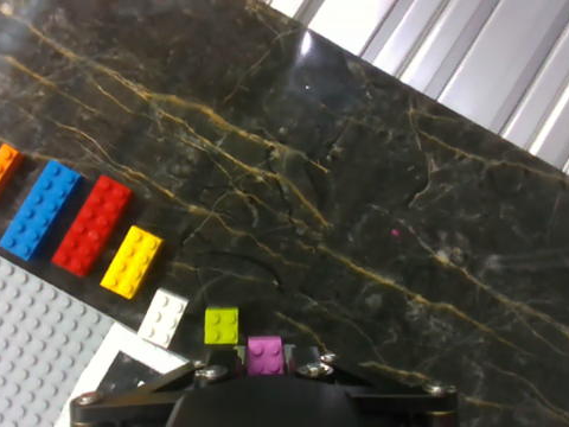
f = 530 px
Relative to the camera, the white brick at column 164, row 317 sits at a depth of 261 mm.
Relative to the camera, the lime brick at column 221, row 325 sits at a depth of 263 mm.
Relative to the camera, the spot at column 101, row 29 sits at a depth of 274 mm.
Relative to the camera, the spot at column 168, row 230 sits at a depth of 272 mm.
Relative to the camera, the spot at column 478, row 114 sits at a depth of 291 mm.
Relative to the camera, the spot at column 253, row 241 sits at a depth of 275 mm.
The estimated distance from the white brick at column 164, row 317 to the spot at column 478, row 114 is 196 mm.
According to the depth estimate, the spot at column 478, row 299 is 284 mm from the camera.
